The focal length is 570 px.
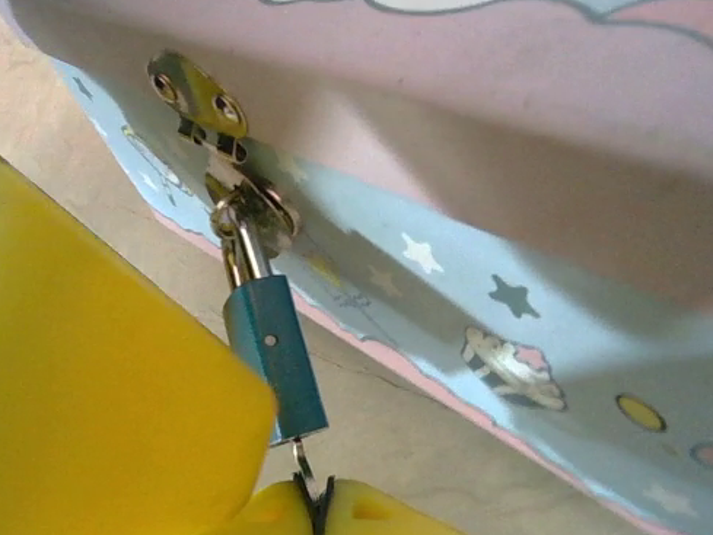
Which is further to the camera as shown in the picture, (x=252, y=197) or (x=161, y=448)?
(x=252, y=197)

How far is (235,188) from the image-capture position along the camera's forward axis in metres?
0.103

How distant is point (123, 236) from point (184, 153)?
12.8 cm

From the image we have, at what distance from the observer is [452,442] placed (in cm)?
14.1

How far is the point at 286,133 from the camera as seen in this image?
0.080m

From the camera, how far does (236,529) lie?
72 mm

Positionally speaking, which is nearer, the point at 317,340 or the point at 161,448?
the point at 161,448

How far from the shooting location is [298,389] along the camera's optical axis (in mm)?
86

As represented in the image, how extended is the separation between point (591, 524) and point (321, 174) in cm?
9.5

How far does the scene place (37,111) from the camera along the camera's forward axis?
0.311 meters

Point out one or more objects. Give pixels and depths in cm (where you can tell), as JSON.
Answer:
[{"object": "padlock", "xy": [276, 353], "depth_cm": 8.8}, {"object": "key", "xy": [308, 471]}]

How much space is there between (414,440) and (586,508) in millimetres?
41

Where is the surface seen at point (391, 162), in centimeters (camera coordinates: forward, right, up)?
(6.9, 0.4, 1.2)

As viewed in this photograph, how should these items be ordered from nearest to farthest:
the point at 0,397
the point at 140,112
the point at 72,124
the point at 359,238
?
the point at 0,397
the point at 359,238
the point at 140,112
the point at 72,124

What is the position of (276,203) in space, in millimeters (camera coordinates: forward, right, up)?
(96, -14, 11)

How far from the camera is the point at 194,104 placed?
9.2 cm

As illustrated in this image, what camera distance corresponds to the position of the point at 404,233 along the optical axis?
80mm

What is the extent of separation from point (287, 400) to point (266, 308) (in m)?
0.015
